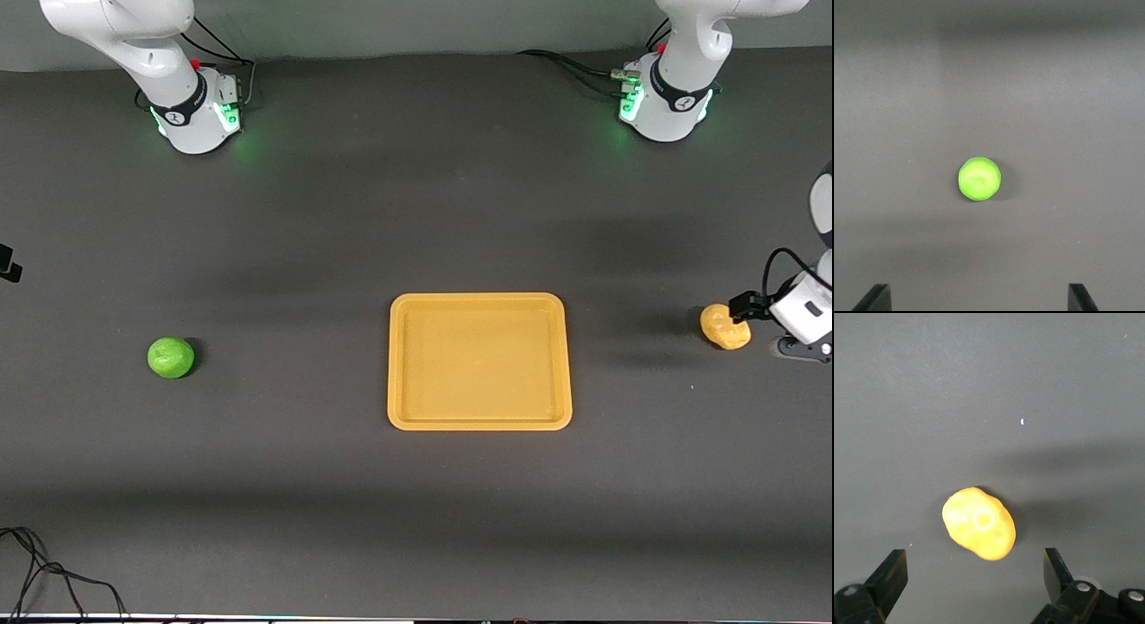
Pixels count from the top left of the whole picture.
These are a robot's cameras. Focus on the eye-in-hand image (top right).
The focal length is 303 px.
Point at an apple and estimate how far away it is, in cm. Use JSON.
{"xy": [979, 178], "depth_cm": 51.1}
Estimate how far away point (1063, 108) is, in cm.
55.2
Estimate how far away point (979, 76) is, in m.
0.545
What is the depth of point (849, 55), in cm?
54.5
